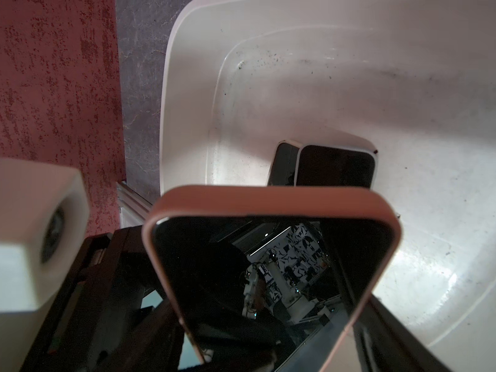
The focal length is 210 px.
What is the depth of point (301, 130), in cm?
23.6
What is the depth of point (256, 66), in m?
0.26
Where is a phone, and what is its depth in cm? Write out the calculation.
Position in the image: (329, 166)
Opposite edges: (296, 164), (376, 167)
Size in the image = √((376 − 296)² + (167 − 164)²) = 80 px
Real size ≈ 7.4 cm
Depth = focal length × real size / size in the image = 210 × 7.4 / 80 = 19.4 cm
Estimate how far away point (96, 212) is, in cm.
58.3
